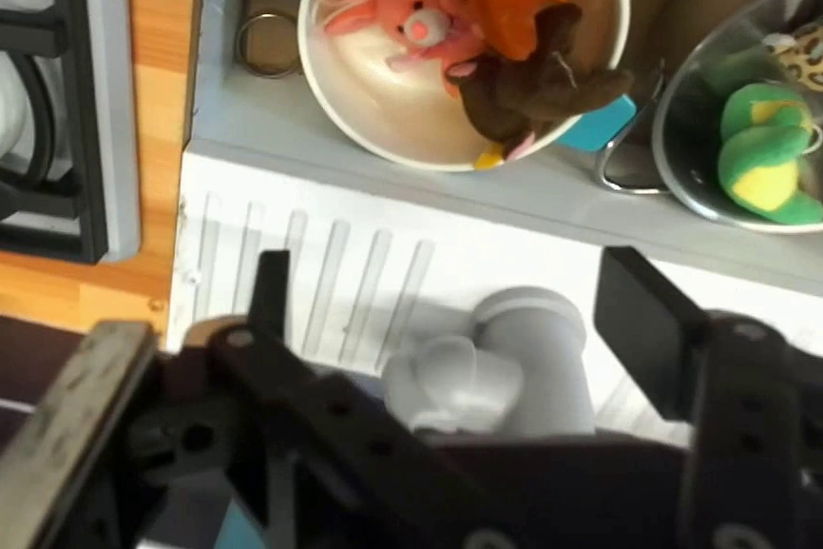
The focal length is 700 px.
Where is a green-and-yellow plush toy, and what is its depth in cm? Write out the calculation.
Pixel: (767, 128)
Edge pixels: (762, 84), (773, 221)
Apparent span = √((773 − 762)² + (221 − 84)²) = 137 px
Real span ≈ 6.1 cm
Distance = focal length × real span ÷ apparent span = 700 × 6.1 ÷ 137 = 31.2 cm
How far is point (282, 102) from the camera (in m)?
0.331
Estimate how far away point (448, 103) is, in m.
0.335
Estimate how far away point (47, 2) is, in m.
0.231
